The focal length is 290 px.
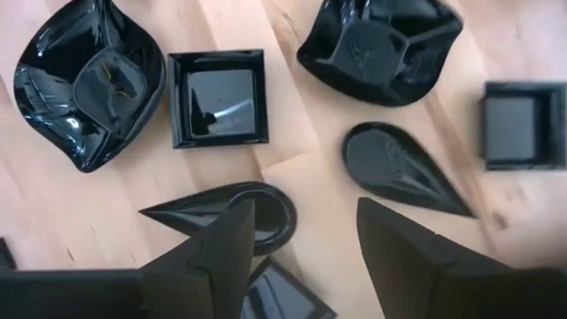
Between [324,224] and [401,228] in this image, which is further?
[324,224]

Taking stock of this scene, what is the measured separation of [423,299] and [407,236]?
0.050ft

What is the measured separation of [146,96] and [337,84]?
12.0 centimetres

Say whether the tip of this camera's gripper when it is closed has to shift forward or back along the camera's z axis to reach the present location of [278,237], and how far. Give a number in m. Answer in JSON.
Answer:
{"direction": "forward", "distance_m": 0.080}

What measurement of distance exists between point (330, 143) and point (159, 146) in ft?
0.389

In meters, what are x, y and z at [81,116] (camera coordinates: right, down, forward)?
(-0.120, -0.027, 0.171)

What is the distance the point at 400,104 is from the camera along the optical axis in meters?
0.185

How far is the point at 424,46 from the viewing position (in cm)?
18.5

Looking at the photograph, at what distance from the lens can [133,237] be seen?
0.643ft

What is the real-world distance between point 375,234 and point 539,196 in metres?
0.206

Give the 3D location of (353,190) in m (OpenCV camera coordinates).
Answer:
(0.052, 0.021, 0.205)

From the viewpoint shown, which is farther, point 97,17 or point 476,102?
point 476,102

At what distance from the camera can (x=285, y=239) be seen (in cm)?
19.0

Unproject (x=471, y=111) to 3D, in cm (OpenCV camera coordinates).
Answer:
(14.1, -3.7, 21.1)

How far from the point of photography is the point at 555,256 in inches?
8.37

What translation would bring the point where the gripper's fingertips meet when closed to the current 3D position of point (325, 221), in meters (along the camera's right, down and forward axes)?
(0.021, 0.024, 0.094)

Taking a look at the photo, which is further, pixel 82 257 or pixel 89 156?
pixel 82 257

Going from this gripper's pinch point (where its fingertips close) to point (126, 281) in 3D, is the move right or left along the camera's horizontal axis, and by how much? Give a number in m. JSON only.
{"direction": "left", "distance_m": 0.029}

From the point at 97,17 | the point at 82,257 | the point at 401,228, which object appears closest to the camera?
the point at 401,228

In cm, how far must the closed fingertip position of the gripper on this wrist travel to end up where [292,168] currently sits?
9.4

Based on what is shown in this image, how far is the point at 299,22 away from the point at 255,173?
0.112m

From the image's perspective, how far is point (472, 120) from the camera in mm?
211

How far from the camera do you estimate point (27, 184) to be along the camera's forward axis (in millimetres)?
193

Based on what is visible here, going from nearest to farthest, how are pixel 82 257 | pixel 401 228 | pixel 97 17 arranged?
1. pixel 401 228
2. pixel 97 17
3. pixel 82 257

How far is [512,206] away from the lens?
0.211 meters

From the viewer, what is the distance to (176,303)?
0.042 meters

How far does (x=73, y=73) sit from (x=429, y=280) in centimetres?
20.5
